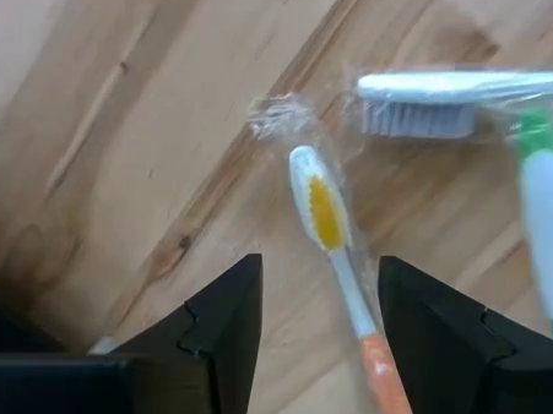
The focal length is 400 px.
Input: Estimate how far from the lens the spot at pixel (49, 325) is. Answer in mm. Number only.
Output: 160
Input: The spot at pixel (198, 282) is it farther from camera than the spot at pixel (405, 290)? Write 1 for yes and 0 for no.
Output: 1
Input: Roughly how far is the spot at pixel (188, 312) from the spot at pixel (392, 4) in the actual scene in mm? Number only.
Output: 102
Input: In this image, is the spot at pixel (305, 338) over 220mm away from the camera? Write 1 for yes and 0 for no.
Output: 0
Input: Now determine: the spot at pixel (188, 312) or the spot at pixel (392, 4), which is farther from the camera?
Output: spot at pixel (392, 4)
